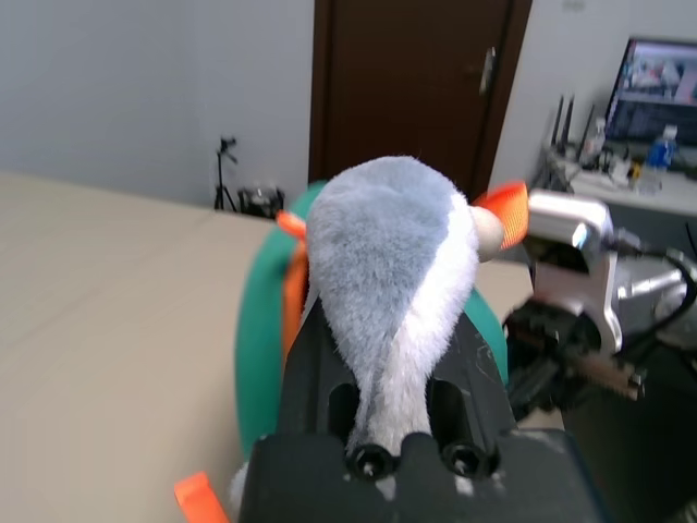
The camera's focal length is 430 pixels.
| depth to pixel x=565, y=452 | 62 mm |
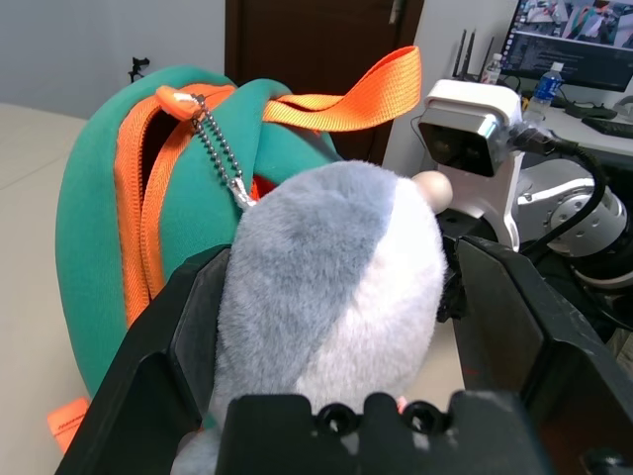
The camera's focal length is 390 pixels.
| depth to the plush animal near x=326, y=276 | 97 mm |
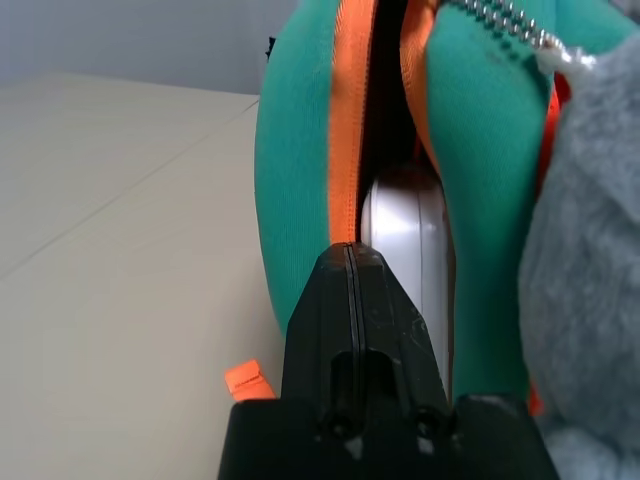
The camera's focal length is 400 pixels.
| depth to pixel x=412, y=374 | 71 mm |
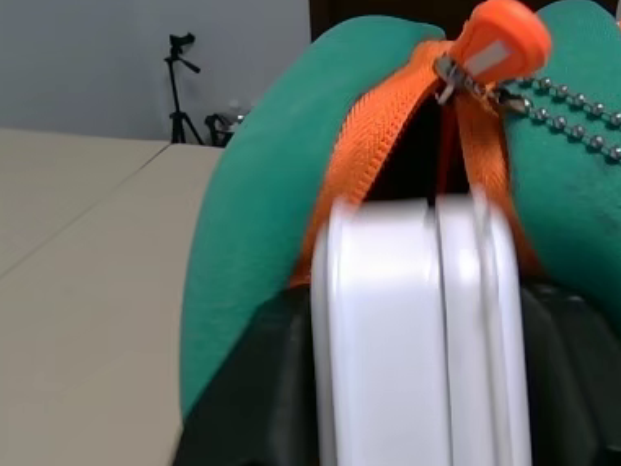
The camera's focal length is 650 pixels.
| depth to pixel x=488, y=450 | 86 mm |
